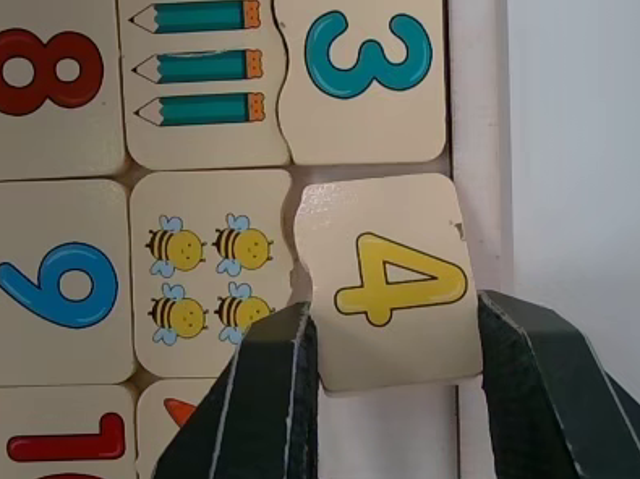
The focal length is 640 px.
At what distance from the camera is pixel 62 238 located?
4.39 inches

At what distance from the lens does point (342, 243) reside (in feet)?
0.34

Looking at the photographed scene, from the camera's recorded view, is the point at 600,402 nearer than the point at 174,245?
Yes

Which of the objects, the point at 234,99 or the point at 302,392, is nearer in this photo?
the point at 302,392

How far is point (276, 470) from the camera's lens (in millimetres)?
63

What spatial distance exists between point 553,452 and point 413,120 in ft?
0.20

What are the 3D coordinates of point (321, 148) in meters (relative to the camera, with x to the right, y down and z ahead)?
(0.000, -0.015, 0.110)

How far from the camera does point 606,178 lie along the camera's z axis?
11.4cm

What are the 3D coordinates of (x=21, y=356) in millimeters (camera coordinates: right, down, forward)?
(-53, 21, 112)

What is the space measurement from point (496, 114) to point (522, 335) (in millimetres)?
48

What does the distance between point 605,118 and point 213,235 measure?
0.07 meters

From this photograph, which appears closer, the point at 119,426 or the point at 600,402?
the point at 600,402

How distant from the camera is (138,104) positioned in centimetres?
11.1

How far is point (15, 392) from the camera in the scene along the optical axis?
11.2 centimetres

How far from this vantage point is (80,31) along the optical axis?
11.2cm

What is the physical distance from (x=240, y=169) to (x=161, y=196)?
0.048ft

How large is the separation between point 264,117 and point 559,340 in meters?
0.06

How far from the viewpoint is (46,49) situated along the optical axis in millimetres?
112

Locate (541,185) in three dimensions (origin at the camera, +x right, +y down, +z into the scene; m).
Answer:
(0.040, -0.010, 0.114)

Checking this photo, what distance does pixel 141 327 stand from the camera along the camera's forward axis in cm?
11.1
